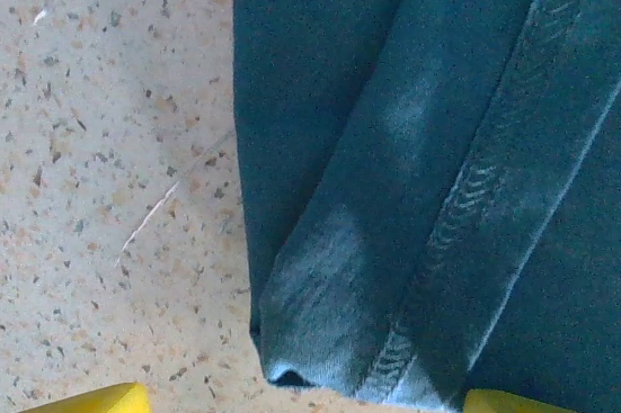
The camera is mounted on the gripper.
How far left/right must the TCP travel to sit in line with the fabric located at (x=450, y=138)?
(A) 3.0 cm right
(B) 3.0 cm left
A
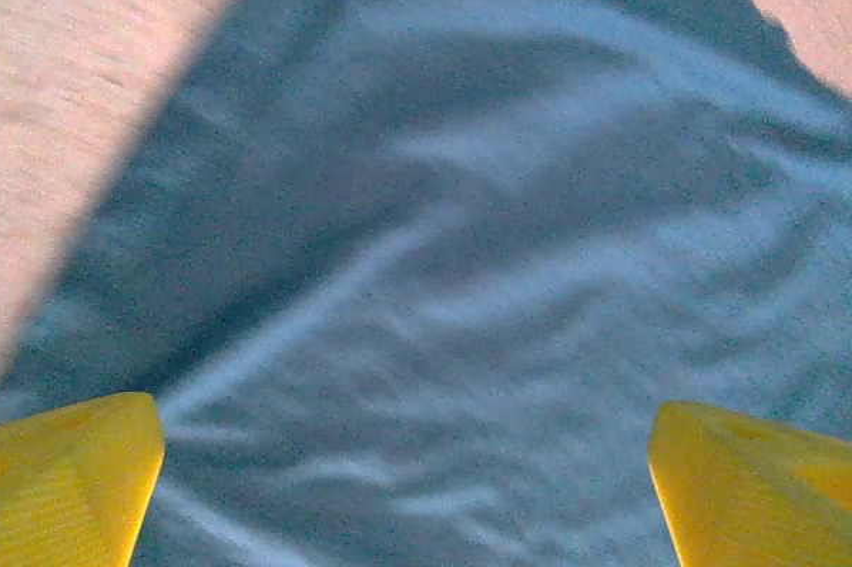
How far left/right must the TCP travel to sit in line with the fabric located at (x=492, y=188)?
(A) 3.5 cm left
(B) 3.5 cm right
B
